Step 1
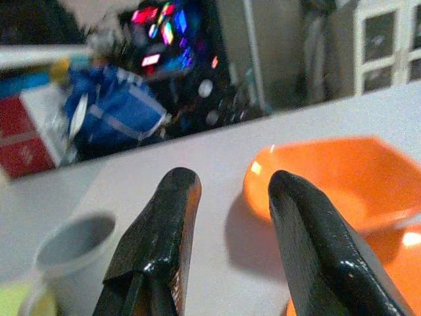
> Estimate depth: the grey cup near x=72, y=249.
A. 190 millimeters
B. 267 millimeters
B
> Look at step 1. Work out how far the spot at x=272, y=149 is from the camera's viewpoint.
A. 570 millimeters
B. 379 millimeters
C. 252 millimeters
B
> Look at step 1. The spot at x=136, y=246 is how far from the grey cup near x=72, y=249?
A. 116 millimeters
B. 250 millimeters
B
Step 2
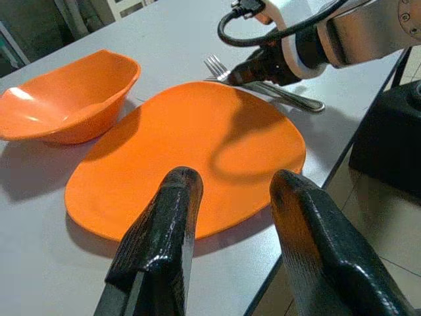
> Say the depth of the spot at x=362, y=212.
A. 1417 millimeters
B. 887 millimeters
B
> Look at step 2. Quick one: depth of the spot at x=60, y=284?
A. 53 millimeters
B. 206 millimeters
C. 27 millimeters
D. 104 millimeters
B
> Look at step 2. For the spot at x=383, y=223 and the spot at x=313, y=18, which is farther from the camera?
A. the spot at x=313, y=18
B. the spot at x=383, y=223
B
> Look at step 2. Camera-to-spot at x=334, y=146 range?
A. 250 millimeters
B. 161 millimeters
A
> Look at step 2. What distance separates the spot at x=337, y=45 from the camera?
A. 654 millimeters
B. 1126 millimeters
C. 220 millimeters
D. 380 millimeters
C
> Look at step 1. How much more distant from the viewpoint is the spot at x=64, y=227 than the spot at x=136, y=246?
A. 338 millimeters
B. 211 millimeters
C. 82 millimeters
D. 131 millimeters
B
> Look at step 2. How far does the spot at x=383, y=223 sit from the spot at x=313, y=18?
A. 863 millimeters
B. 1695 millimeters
A
